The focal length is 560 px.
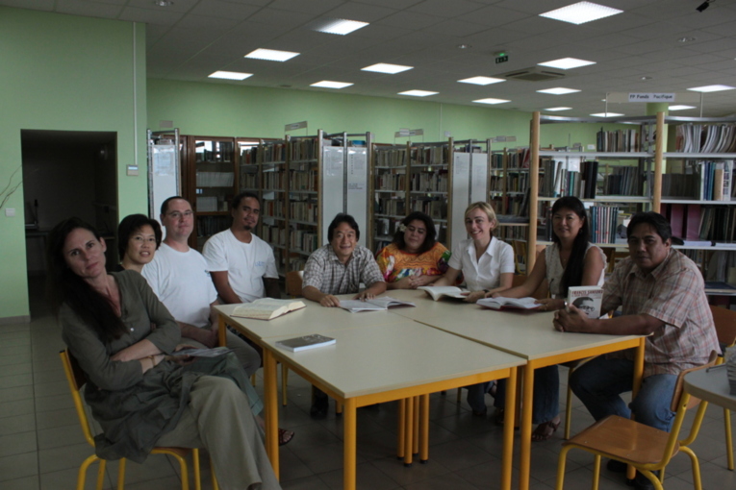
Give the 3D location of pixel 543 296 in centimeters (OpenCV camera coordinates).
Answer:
(114, 33, 364)

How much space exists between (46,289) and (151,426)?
2.31ft

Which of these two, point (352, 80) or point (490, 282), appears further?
point (352, 80)

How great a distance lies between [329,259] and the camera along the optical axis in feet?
12.1

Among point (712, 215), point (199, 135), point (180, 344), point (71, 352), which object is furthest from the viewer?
point (199, 135)

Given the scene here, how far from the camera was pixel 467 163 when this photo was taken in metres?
7.46

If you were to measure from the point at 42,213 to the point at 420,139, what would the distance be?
25.9 ft

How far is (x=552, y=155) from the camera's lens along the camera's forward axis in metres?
4.75

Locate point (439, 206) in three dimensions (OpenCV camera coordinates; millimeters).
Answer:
(985, -539, 7742)

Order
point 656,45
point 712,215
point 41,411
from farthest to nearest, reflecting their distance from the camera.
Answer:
point 656,45
point 712,215
point 41,411

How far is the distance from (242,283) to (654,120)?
3.71 m

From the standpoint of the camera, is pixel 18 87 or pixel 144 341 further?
pixel 18 87

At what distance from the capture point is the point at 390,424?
11.2 feet

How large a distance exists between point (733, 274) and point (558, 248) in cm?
245

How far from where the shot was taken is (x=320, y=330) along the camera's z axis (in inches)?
104

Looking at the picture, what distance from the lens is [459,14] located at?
6.38m

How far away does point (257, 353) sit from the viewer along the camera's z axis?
10.2 ft

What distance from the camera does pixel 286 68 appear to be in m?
9.34

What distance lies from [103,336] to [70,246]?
1.27 feet

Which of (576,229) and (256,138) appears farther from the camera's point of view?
(256,138)

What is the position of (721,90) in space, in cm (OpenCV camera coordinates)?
(702, -307, 1112)

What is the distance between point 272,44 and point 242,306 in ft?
18.8

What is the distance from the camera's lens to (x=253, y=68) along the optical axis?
935cm
